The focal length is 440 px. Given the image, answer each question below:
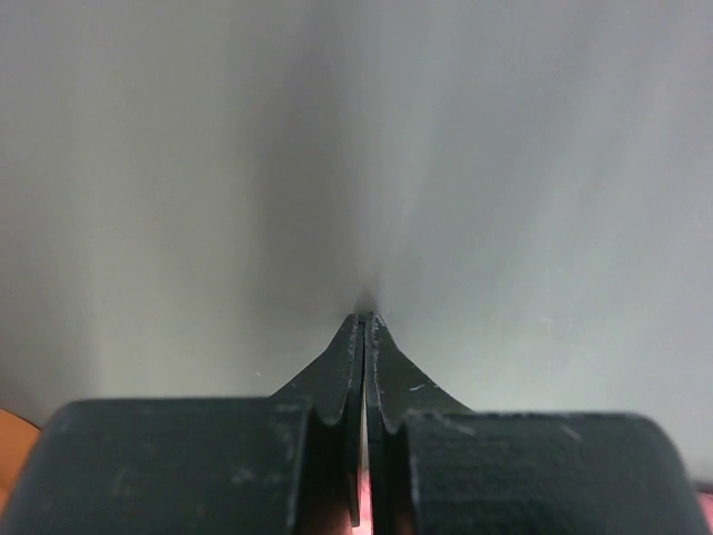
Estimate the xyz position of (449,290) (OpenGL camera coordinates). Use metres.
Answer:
(0.029, -0.007, -0.144)

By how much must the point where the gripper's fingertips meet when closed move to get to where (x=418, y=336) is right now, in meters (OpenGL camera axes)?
(0.019, -0.005, -0.003)

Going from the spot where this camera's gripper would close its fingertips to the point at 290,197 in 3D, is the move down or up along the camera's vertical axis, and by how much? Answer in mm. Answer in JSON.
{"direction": "up", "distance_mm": 41}

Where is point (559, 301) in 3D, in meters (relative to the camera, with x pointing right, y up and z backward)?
(0.066, -0.011, -0.144)

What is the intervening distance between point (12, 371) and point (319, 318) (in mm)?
128

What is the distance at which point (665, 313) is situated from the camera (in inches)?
5.63

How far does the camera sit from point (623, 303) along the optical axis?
14.3 cm

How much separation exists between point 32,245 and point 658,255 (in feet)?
0.680

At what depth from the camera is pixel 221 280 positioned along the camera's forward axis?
148 mm

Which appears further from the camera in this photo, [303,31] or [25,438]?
[25,438]

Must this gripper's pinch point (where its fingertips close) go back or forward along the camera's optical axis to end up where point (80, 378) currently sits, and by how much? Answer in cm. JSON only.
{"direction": "forward", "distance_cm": 2.1}

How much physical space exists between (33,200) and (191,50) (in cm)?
7.5

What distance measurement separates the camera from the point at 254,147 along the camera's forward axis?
130 millimetres

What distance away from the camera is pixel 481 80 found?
0.389ft

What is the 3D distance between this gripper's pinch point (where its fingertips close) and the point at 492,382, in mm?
53

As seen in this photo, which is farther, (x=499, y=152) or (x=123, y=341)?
(x=123, y=341)

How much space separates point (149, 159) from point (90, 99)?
0.075ft

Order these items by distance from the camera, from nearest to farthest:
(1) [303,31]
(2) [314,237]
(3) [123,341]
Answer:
(1) [303,31], (2) [314,237], (3) [123,341]

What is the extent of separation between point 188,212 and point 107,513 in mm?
122

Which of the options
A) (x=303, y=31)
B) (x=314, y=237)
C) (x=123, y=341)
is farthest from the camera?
(x=123, y=341)

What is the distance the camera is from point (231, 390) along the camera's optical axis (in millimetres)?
168

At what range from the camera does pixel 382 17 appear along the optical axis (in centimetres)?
11.4

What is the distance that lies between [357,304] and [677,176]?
0.342 feet

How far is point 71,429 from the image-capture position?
0.108 feet

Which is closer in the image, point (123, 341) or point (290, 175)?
point (290, 175)

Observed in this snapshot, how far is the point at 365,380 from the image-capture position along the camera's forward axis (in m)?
0.090

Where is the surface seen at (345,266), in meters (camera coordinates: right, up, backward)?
(-0.005, 0.000, -0.144)
